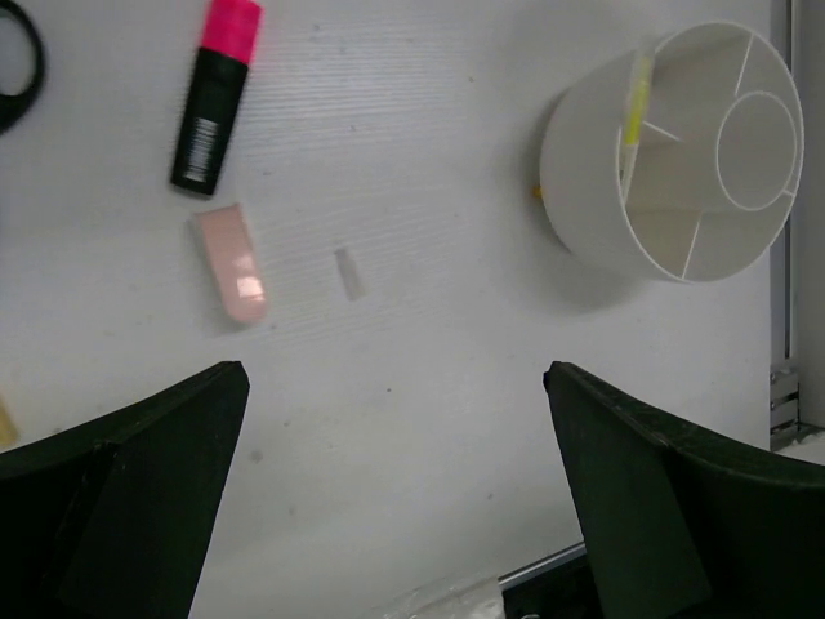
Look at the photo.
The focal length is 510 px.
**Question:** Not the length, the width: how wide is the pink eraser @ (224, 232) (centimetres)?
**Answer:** I'd put it at 2.2 cm.

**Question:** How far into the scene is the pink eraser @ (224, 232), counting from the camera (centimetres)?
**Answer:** Approximately 26.3 cm.

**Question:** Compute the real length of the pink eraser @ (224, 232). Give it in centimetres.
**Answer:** Probably 6.2 cm.

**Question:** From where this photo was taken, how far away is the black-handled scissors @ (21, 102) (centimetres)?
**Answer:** The black-handled scissors @ (21, 102) sits about 24.4 cm away.

